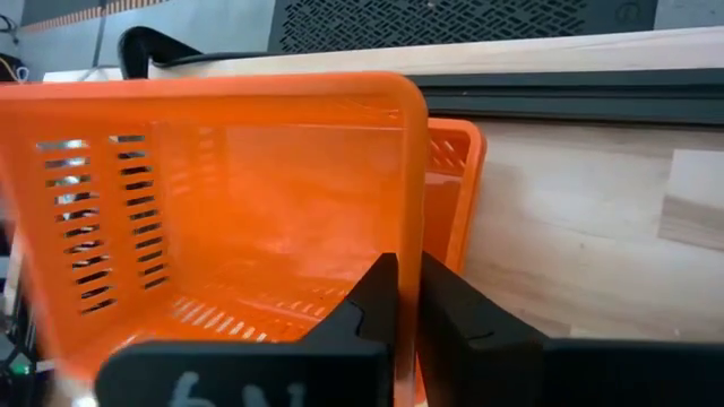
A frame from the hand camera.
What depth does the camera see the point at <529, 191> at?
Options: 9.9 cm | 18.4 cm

18.4 cm

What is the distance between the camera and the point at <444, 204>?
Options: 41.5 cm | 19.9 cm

19.9 cm

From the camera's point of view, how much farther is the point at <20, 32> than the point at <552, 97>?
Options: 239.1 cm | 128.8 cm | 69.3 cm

239.1 cm

